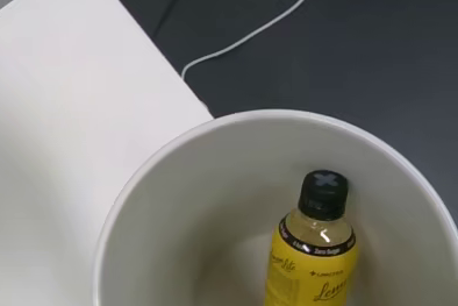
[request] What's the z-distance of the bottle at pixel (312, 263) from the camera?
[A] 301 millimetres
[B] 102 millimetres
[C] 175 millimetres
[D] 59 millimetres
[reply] A
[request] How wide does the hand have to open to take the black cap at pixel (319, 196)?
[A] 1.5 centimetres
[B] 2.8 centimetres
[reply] B
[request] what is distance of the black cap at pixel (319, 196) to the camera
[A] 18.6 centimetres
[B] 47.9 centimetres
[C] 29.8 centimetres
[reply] C
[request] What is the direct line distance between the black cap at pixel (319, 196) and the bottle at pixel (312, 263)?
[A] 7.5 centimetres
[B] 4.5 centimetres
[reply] B
